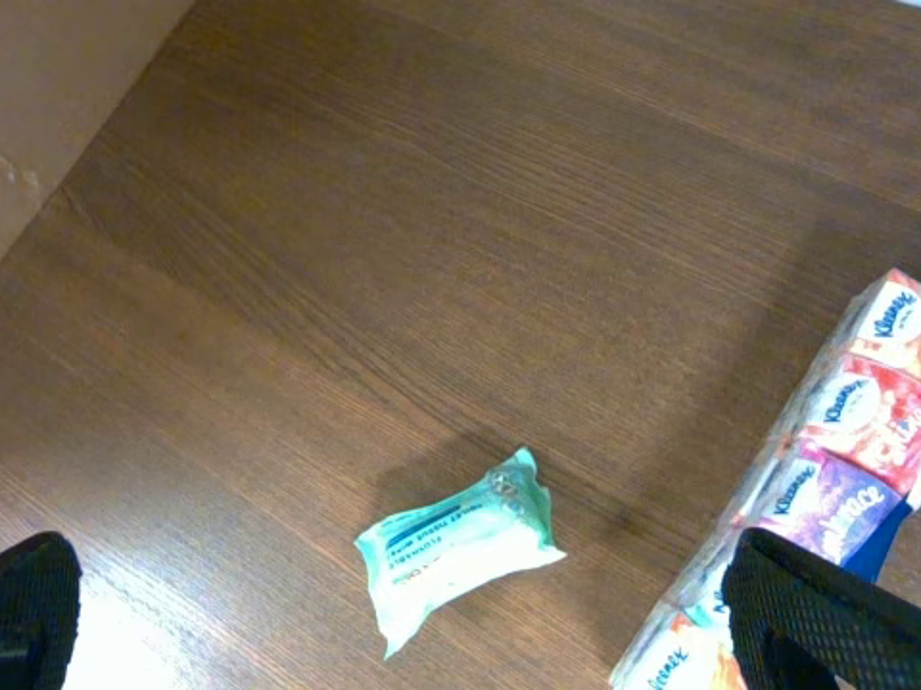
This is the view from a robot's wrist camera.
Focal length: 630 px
[request] Moving the tissue pack which way, left or right, would make it more off-centre in the picture?
[reply] right
[request] Going straight to the tissue pack from the teal packet seen at (459, 543), does the wrist move toward the image's left or right side?
[reply] right
